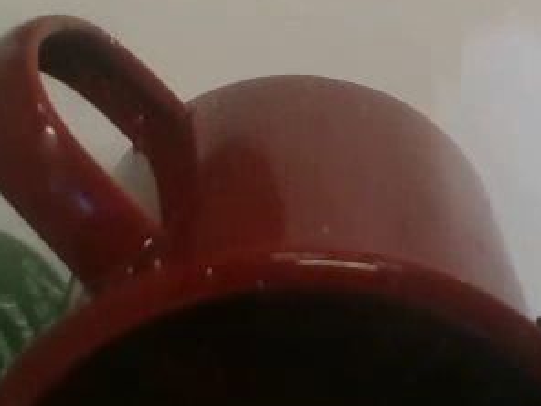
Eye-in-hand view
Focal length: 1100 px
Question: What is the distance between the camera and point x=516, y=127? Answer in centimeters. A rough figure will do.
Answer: ~30 cm.

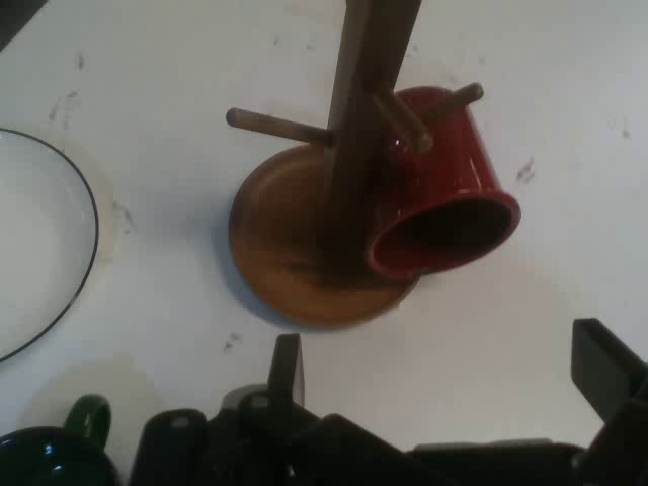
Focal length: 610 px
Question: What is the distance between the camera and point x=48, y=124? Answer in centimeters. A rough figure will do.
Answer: ~48 cm.

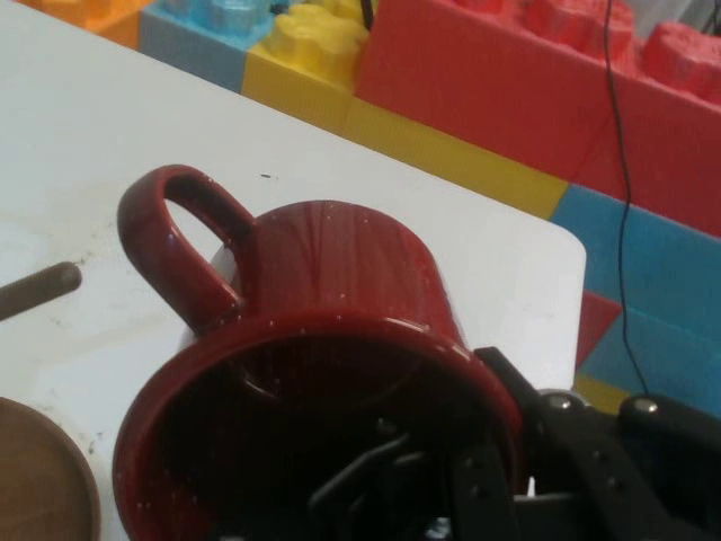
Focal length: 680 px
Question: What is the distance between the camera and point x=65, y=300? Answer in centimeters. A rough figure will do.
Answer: ~41 cm.

